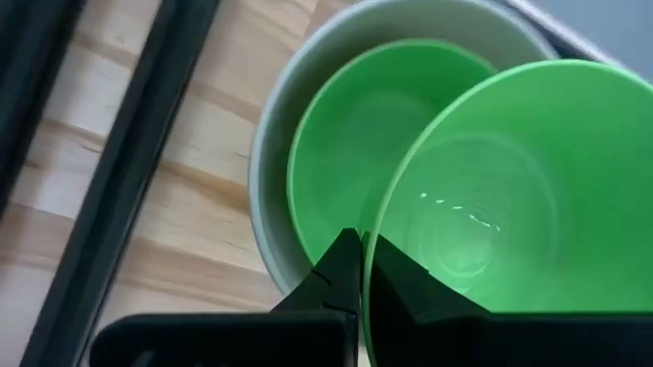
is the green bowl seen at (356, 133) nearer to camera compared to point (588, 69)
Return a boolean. false
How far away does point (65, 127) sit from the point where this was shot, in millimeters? Its depth is about 162 mm.
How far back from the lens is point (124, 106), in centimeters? Maybe 15.4 cm.
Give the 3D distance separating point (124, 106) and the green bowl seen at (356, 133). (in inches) Somewhere around 4.5 in.
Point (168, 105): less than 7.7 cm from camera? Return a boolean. false
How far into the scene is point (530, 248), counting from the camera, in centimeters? Somewhere near 14.0 cm.
